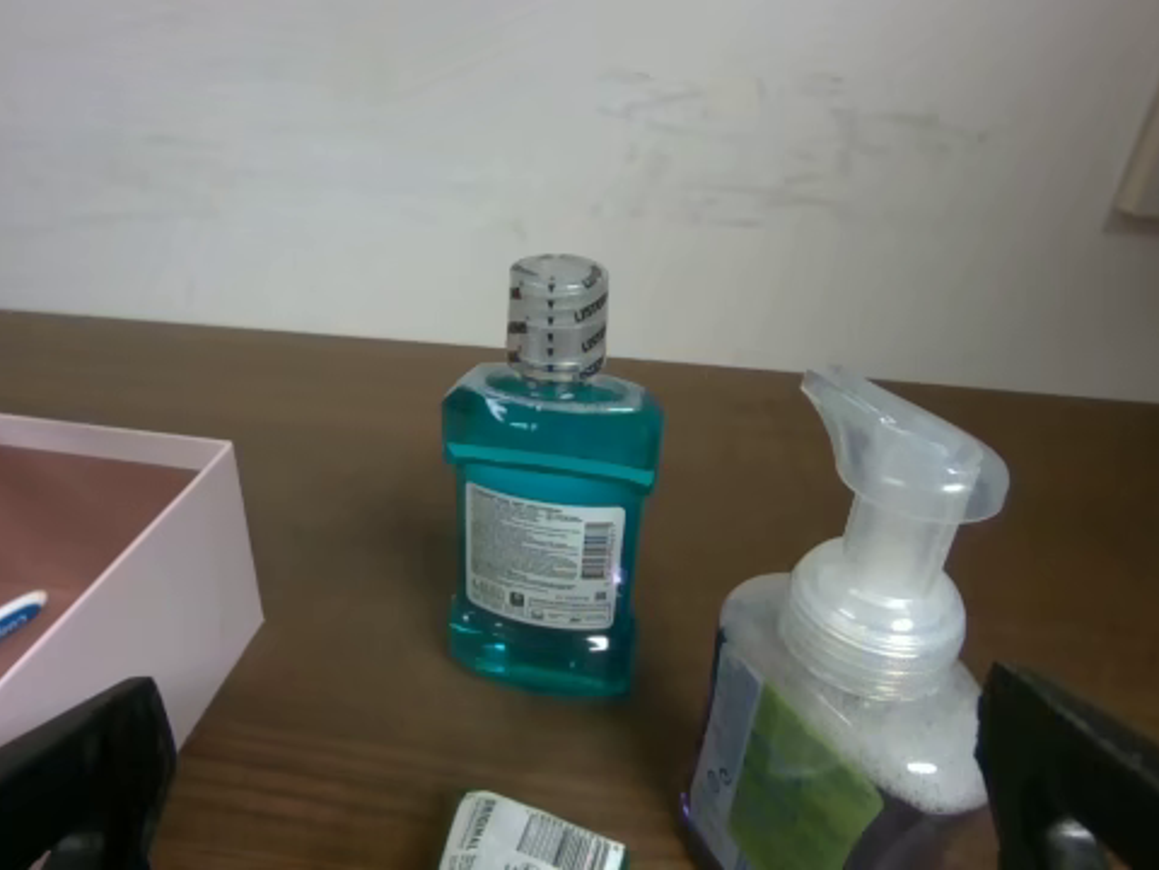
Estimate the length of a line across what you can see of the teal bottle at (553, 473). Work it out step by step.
Real size ≈ 7.1 cm
Opposite edges: (448, 460), (651, 486)
Size in pixels = √((651 − 448)² + (486 − 460)²) = 205 px
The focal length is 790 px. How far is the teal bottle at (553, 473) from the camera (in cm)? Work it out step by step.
Depth = focal length × real size / size in pixels = 790 × 7.1 / 205 = 27.4 cm
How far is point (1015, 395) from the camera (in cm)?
60.7
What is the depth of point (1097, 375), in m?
0.598
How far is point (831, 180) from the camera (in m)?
0.548
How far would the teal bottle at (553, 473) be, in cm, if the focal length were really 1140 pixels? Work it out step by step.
Depth = focal length × real size / size in pixels = 1140 × 7.1 / 205 = 39.5 cm
